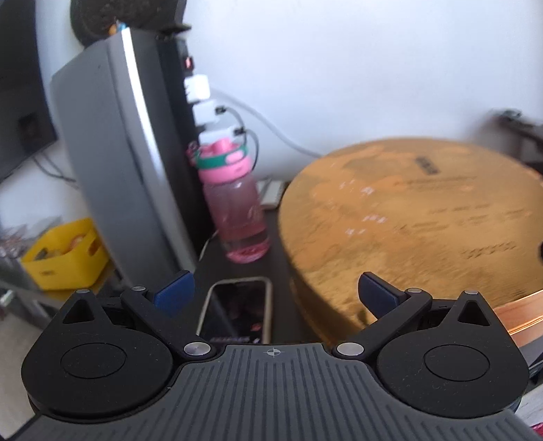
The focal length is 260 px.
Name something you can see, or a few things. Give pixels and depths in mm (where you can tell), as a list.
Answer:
- grey upright panel [110, 162]: 362 mm
- big round gold box [410, 222]
- dark phone [236, 310]: 289 mm
- dark bench [281, 291]: 315 mm

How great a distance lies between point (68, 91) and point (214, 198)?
308 millimetres

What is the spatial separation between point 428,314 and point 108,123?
0.45 metres

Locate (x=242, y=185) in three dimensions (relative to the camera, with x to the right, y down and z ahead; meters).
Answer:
(-0.036, -0.044, 0.322)

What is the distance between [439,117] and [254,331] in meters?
0.57

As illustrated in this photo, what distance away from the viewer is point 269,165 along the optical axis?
1.860 feet

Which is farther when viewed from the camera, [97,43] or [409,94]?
[409,94]

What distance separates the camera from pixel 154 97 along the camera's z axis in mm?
364

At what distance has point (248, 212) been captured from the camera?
1.108 feet

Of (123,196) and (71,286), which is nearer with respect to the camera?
(123,196)

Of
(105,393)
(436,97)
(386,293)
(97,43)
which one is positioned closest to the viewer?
(105,393)

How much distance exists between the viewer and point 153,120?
1.190 feet

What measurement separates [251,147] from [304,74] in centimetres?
19.5

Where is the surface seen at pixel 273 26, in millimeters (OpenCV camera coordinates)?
(1, -384, 412)

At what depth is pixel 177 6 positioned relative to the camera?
0.34 metres

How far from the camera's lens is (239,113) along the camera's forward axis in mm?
511

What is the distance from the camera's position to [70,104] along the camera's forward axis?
0.29 m

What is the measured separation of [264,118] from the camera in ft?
1.69
